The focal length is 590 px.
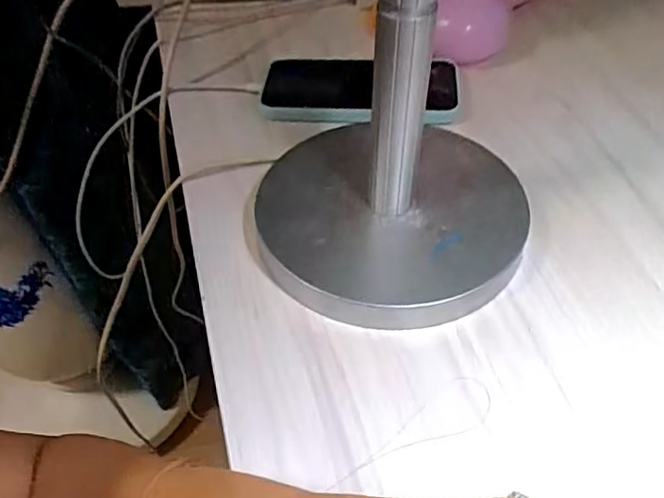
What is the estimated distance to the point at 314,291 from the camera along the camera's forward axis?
1.136 feet

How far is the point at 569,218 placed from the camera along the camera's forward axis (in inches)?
15.96

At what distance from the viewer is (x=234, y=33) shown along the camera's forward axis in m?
0.617

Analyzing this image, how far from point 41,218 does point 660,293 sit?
0.759 metres

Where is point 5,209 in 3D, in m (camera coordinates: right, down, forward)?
(-0.446, -0.047, 0.819)

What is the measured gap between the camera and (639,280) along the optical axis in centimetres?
37.1

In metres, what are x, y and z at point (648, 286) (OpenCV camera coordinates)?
(0.197, 0.026, 0.368)

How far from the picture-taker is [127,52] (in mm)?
678

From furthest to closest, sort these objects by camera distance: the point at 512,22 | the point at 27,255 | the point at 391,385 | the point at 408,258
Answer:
1. the point at 27,255
2. the point at 512,22
3. the point at 408,258
4. the point at 391,385

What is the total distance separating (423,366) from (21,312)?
0.776 meters

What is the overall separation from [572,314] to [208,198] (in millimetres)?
266

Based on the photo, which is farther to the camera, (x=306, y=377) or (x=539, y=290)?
(x=539, y=290)

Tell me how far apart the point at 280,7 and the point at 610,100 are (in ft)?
1.144

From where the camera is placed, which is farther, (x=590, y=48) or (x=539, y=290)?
(x=590, y=48)

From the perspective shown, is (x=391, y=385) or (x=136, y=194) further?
(x=136, y=194)

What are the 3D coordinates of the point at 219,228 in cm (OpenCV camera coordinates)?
(-7.9, -1.1, 41.6)

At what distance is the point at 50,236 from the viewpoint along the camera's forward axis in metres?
0.838

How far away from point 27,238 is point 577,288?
29.51 inches

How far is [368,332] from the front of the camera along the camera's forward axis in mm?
349

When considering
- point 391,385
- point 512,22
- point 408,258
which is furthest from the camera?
point 512,22

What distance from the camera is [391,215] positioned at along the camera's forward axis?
387 millimetres

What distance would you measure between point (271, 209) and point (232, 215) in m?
0.041

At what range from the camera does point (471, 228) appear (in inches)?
15.04
